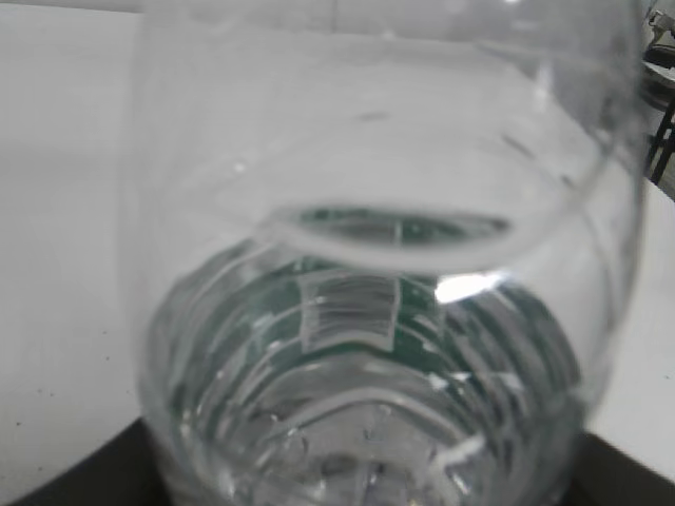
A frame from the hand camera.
which one is more distant the spot at <643, 431> or the spot at <116, 79> Answer: The spot at <116, 79>
Which sits closer to the camera, the spot at <6, 210> or the spot at <419, 158>, in this frame? Answer: The spot at <6, 210>
how far away is the spot at <91, 386> from the camera in this shot
Roughly is fine. Answer: About 0.17 m
How much distance separates the camera from the spot at <368, 267>? Roughly is fine. Answer: About 0.24 m
Can you measure the spot at <419, 158> to the spot at <116, 79>? Roughly is fine. Answer: About 0.24 m
Depth to the spot at <473, 238>, please. Roughly is fine. Answer: About 0.28 m
Distance from the spot at <643, 431> to the spot at <91, 386>? Roughly is fine. Answer: About 0.19 m
So how far is the spot at <473, 238> from the spot at <6, 210>? Roughly is fine. Answer: About 0.23 m
